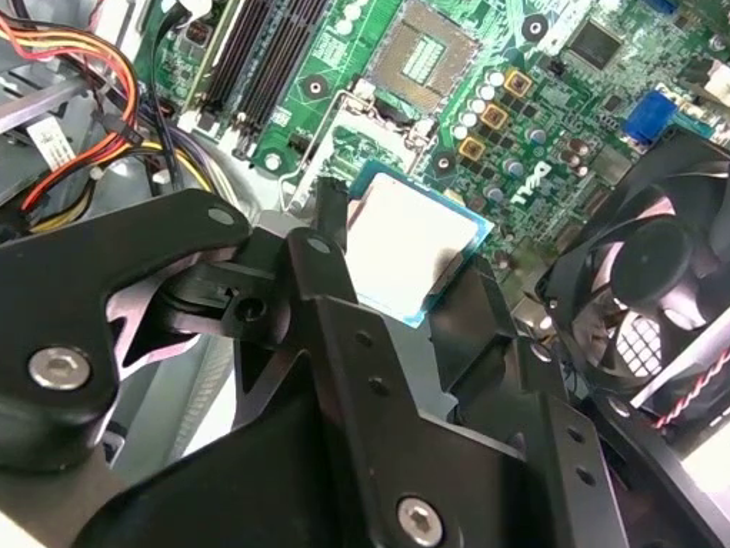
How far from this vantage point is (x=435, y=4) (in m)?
0.26

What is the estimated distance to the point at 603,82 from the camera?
27.6 cm

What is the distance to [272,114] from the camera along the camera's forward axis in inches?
11.01

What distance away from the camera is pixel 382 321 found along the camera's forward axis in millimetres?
96

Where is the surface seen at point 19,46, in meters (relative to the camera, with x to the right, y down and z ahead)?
(-0.128, -0.084, 0.206)

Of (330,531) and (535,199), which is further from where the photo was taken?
(535,199)

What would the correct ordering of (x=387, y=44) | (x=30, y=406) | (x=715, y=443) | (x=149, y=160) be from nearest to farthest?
(x=30, y=406) < (x=715, y=443) < (x=387, y=44) < (x=149, y=160)

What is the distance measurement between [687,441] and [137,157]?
0.27 metres

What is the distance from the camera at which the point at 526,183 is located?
11.83 inches

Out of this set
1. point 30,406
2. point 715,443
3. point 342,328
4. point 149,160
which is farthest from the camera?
point 149,160

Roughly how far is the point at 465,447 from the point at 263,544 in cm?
3.7

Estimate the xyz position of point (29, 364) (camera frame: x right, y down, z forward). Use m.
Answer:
(-0.039, 0.011, 0.064)

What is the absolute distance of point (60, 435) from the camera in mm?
62

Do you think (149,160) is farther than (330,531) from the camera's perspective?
Yes

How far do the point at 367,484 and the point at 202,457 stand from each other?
20mm

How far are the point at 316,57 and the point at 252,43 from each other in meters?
0.03

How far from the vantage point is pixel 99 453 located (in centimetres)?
7.0

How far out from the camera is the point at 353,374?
8.1 cm

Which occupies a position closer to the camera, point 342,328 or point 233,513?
point 233,513

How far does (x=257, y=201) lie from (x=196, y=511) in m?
0.26

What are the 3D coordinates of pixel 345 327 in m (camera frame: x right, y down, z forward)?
(-0.003, 0.009, 0.090)

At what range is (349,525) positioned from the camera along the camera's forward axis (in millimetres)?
64

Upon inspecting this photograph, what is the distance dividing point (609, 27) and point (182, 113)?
0.664 feet
